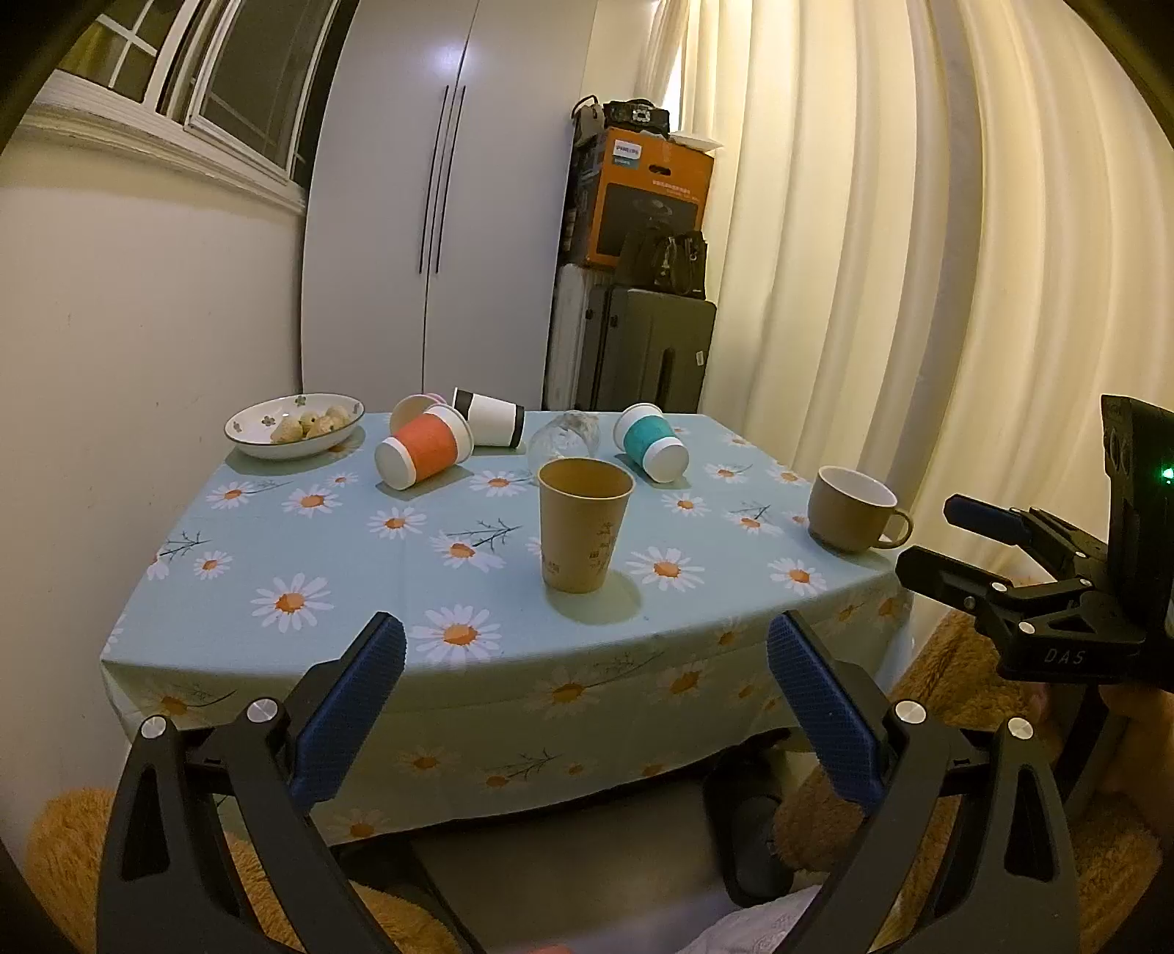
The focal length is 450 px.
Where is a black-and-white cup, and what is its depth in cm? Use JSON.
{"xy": [490, 417], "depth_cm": 54.3}
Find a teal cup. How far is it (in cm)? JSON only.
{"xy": [650, 442], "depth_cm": 53.2}
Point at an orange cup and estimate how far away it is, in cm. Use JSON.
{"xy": [424, 456], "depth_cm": 43.8}
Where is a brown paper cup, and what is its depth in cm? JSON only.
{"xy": [585, 533], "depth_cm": 31.2}
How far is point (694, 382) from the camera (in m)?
1.507
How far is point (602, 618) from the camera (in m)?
0.319
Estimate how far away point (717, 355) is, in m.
1.459
